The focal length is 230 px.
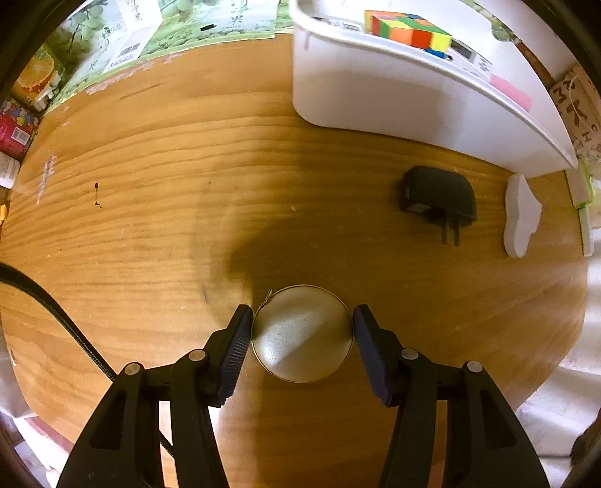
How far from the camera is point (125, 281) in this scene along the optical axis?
0.405 feet

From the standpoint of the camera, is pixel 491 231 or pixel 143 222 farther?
pixel 491 231

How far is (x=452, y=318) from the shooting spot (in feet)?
0.48

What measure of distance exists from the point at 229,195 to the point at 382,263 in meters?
0.11

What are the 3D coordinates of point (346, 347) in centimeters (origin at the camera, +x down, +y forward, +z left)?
(5.1, 11.3, -2.4)

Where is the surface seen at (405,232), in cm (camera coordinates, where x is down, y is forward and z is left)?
(-1.3, 14.6, -7.1)

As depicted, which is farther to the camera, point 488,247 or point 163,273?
point 488,247

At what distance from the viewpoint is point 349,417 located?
0.431ft

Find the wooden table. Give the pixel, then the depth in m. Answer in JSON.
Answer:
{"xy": [150, 188], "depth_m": 0.130}

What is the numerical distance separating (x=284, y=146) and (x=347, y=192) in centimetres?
5.1

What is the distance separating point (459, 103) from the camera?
0.291 feet

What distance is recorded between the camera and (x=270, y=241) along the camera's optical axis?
5.36 inches

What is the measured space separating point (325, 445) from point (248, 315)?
123 mm

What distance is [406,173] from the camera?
13.9cm

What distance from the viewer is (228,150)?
5.43 inches

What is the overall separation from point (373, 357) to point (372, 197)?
102 millimetres

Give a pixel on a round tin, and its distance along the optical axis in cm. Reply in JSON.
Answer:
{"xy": [302, 334], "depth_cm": 10.9}

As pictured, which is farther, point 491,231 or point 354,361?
point 491,231

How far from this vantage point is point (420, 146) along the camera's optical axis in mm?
154
